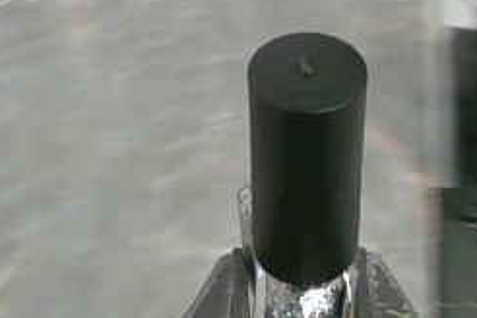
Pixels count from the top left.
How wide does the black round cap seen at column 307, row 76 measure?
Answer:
15 millimeters
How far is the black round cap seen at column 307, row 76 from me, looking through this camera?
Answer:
97 millimeters
